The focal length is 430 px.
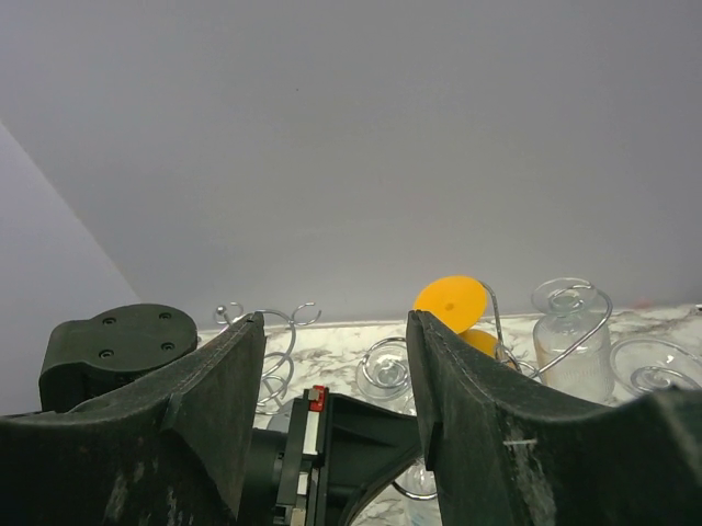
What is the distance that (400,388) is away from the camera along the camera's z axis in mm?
368

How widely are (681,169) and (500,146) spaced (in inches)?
10.24

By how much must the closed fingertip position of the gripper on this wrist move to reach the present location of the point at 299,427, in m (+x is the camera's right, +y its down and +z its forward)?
(-0.026, 0.076, 0.105)

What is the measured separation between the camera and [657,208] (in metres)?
0.662

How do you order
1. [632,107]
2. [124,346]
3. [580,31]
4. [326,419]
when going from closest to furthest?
[124,346] < [326,419] < [580,31] < [632,107]

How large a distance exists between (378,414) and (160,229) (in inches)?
29.94

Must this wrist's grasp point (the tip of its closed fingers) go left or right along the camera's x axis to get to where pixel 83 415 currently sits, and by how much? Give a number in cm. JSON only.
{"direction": "left", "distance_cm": 3.6}

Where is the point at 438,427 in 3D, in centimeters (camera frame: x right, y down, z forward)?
(2.1, 4.1, 10.8)

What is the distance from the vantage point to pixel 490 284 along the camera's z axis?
81.8cm

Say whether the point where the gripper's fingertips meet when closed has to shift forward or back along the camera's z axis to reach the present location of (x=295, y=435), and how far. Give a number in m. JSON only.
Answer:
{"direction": "forward", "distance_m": 0.101}

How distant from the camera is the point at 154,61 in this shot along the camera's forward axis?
26.56 inches

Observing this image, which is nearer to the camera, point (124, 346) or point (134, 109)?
point (124, 346)

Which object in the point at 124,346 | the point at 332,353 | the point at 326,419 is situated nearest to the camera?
the point at 124,346

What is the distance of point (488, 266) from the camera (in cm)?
79.4

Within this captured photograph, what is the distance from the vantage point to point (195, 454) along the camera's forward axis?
0.285ft

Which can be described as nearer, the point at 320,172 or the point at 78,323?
the point at 78,323

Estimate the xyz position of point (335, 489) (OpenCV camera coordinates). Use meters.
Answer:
(-0.011, 0.126, 0.241)

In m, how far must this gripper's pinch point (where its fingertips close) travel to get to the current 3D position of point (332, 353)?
0.759

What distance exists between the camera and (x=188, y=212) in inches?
33.65

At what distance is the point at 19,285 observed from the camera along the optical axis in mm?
782

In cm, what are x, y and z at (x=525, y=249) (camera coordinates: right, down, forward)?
(30.2, -3.0, 75.4)

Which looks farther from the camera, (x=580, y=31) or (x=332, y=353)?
(x=332, y=353)

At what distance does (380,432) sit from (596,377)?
256 millimetres

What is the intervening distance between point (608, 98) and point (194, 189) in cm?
69.7

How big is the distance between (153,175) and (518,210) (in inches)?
26.38

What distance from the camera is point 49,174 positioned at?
2.829ft

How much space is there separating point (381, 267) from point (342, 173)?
8.25 inches
